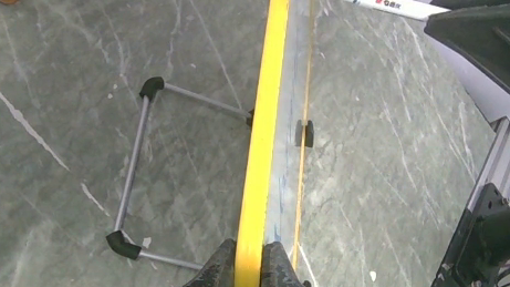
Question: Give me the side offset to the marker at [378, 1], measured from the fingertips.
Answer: Right 0.066 meters

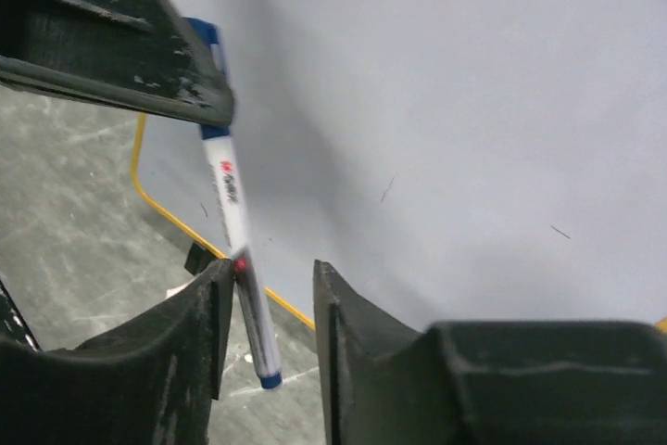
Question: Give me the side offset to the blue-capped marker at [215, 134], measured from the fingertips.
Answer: Left 0.020 meters

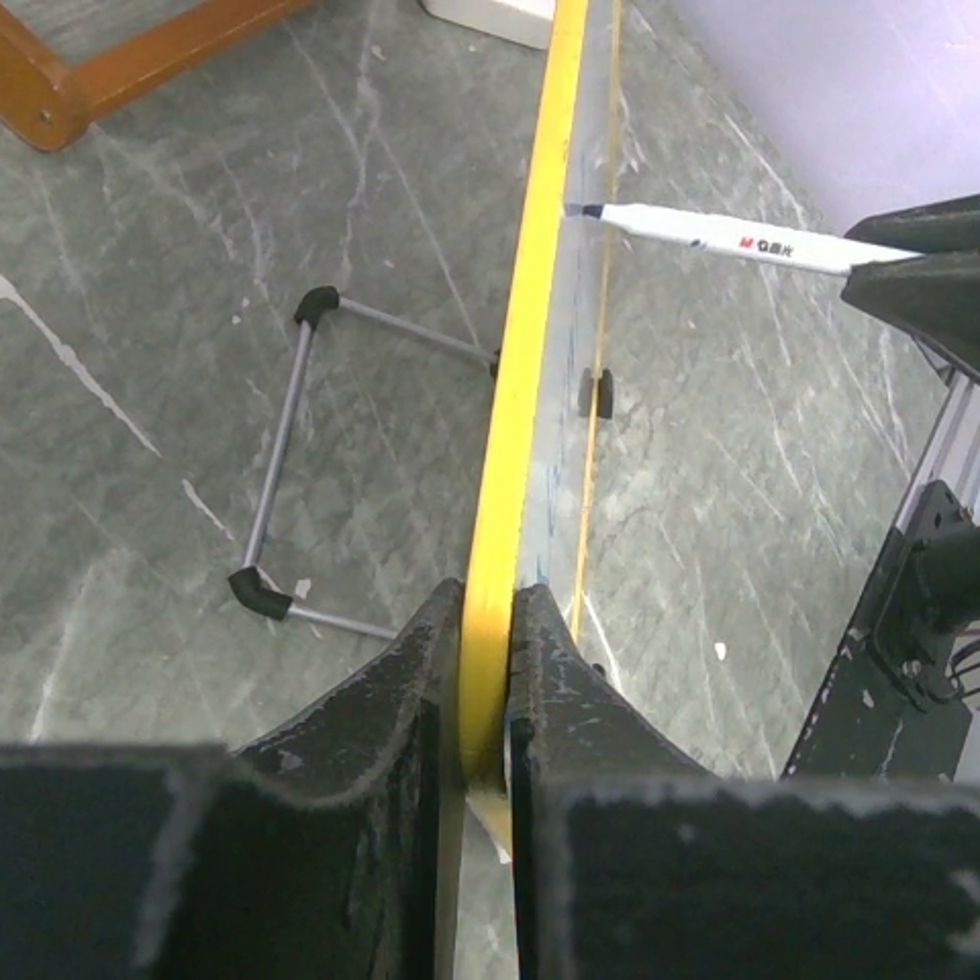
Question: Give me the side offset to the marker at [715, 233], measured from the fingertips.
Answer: Right 0.054 meters

